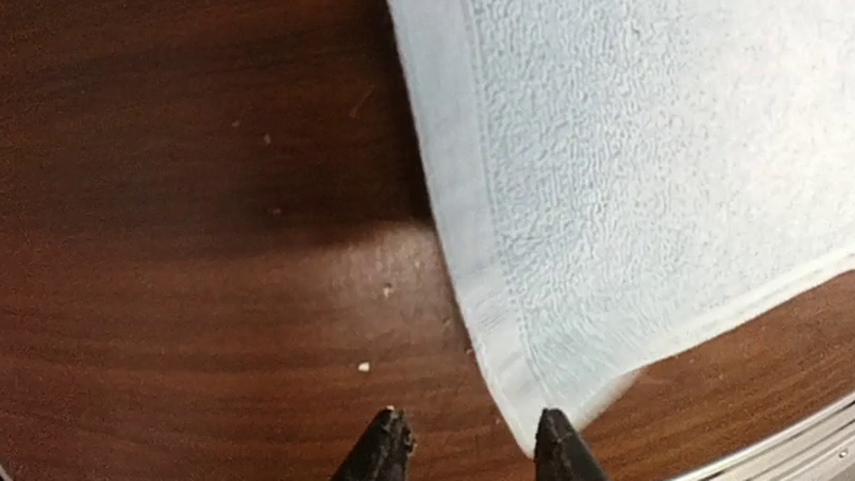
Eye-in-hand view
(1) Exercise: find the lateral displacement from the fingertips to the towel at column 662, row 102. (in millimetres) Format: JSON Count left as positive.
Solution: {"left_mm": -59}
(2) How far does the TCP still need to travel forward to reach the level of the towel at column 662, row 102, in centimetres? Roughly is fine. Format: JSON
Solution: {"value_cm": 8}
